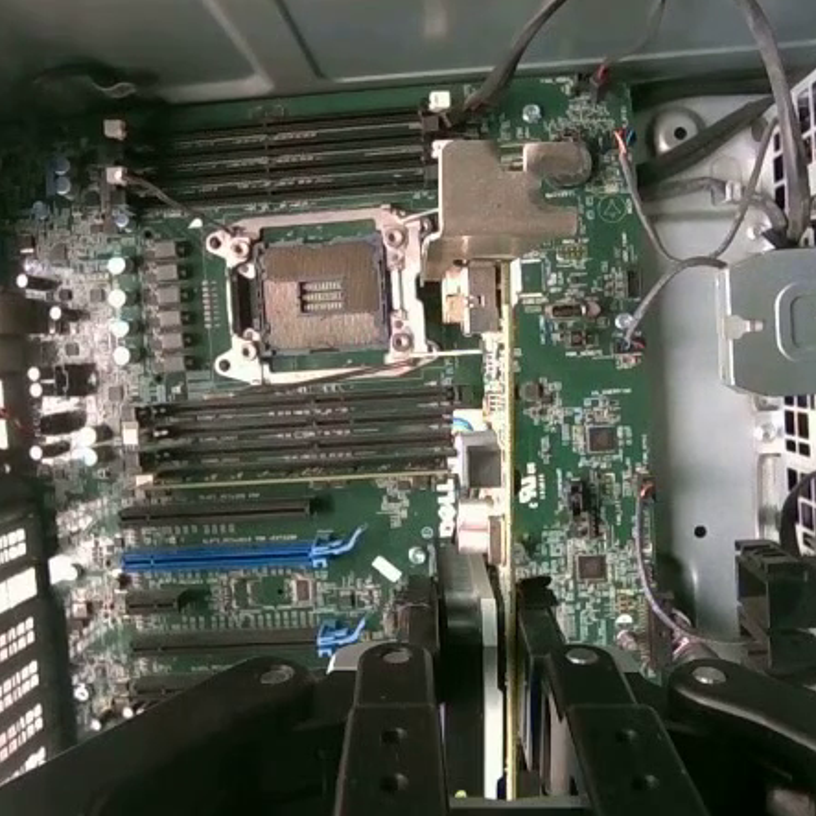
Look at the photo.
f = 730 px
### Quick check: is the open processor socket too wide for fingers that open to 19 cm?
no

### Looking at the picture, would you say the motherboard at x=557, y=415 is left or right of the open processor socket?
right

